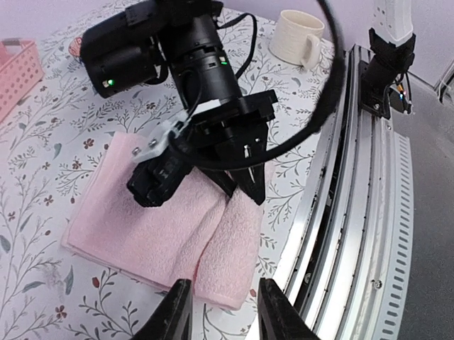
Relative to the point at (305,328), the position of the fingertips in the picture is higher.
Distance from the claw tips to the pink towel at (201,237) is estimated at 12.1 centimeters.
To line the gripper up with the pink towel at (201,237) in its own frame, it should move 2.2 centimeters left and 6.2 centimeters down.
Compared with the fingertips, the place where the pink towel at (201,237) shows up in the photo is higher.
